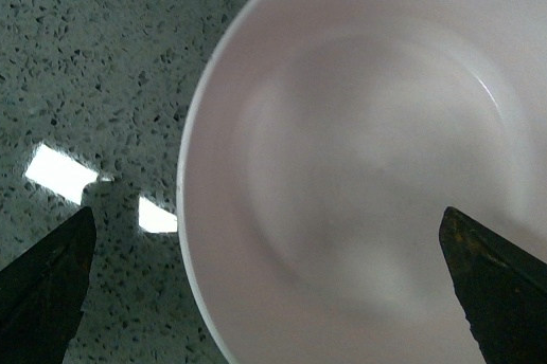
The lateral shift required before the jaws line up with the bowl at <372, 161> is 3.8 centimeters to the right.
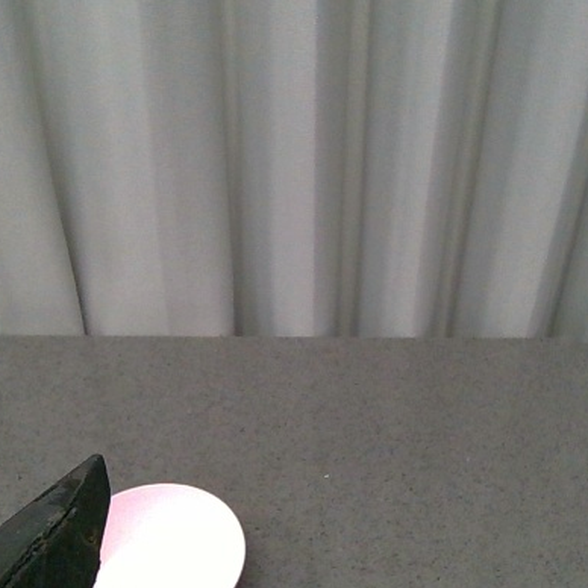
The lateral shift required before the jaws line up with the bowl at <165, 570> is 10.1 centimeters to the left.
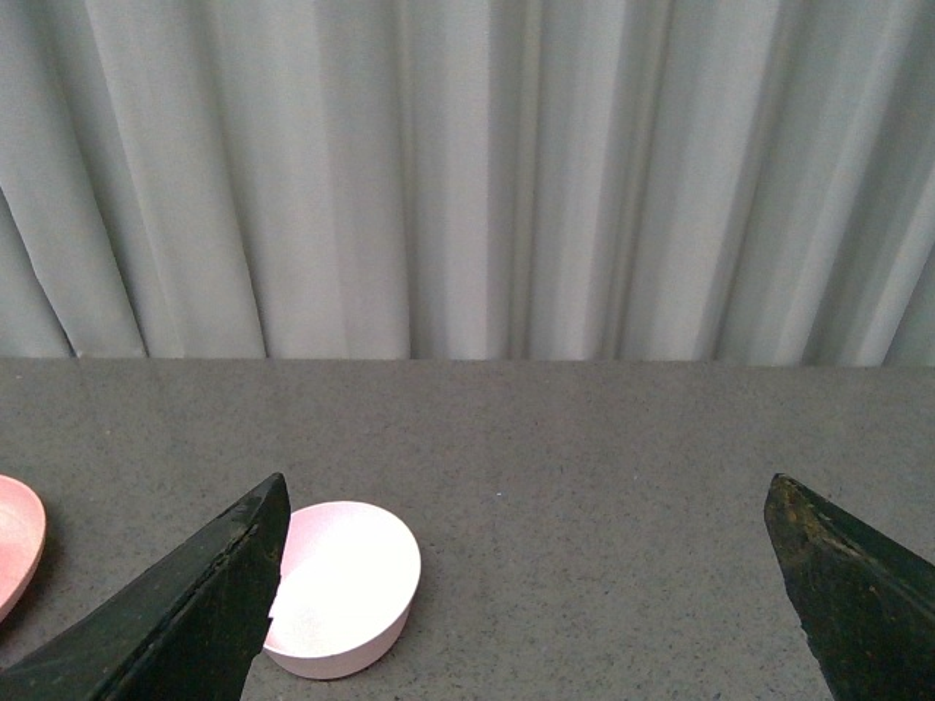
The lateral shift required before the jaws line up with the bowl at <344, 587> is 10.0 centimeters to the left.
